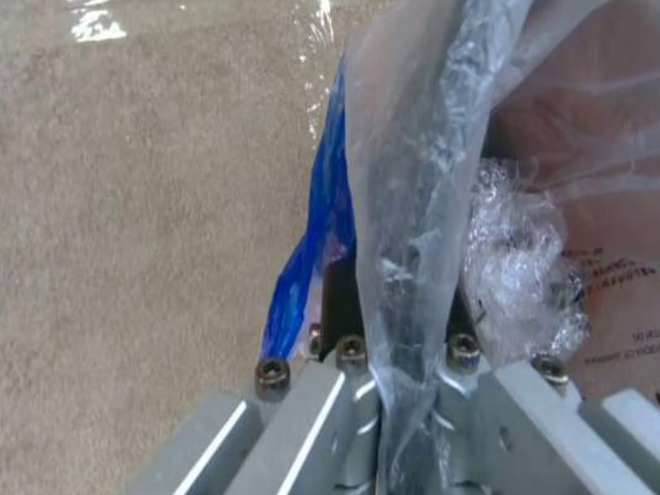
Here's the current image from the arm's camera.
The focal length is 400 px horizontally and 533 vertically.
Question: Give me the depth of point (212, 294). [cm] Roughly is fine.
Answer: roughly 43 cm

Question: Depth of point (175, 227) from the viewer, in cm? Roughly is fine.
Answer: roughly 42 cm

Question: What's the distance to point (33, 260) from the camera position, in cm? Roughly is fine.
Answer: roughly 41 cm

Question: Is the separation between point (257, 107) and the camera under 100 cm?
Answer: yes

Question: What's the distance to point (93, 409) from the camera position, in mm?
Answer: roughly 403 mm

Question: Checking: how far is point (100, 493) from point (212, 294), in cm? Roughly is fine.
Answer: roughly 18 cm

